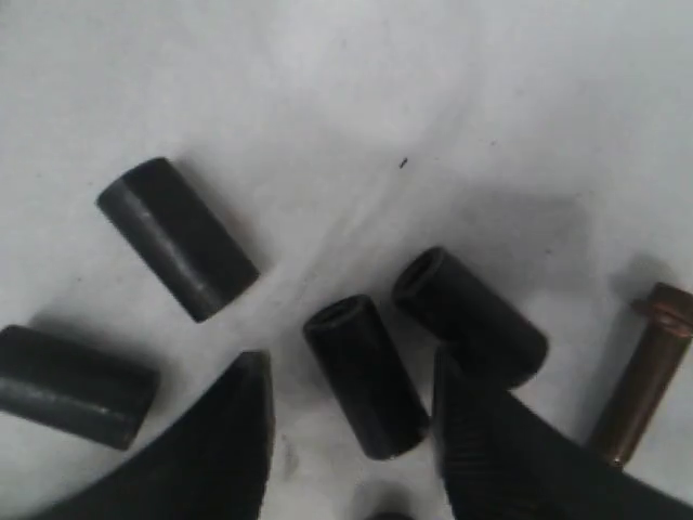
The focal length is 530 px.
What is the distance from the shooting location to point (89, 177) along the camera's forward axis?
0.127 meters

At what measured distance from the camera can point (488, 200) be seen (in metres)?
0.140

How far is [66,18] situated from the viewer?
12.4 cm

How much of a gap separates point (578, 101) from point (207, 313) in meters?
0.109

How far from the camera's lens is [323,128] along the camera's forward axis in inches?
5.25

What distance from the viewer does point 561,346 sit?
0.145m

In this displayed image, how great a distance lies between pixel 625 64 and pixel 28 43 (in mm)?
148

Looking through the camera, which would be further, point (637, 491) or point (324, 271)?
point (324, 271)

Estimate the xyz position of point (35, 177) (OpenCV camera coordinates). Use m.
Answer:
(-0.072, -0.014, 0.125)

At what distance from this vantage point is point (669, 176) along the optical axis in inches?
5.79

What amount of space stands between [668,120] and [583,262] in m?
0.045

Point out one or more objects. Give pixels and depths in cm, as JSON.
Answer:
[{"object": "table", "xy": [326, 65], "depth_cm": 13.3}]

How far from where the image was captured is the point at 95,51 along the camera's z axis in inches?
4.94

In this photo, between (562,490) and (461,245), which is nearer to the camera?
(562,490)

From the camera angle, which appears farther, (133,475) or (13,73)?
(13,73)

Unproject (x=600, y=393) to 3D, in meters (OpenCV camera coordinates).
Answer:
(0.069, 0.043, 0.148)

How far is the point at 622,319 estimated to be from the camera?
0.483ft

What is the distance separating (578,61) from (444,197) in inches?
1.99
